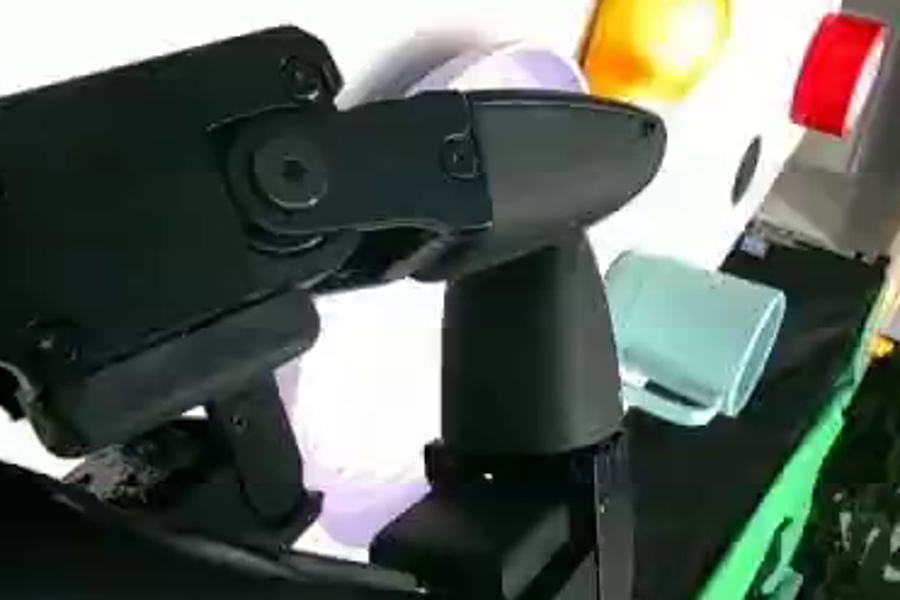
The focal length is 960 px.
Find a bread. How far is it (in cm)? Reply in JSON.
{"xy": [661, 18], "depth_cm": 39.4}
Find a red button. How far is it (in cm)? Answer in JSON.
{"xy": [838, 74], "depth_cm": 77.0}
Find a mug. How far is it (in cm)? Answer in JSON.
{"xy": [702, 336], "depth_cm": 53.2}
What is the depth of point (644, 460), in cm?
104.9
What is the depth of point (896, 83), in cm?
222.0
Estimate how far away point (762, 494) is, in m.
1.039
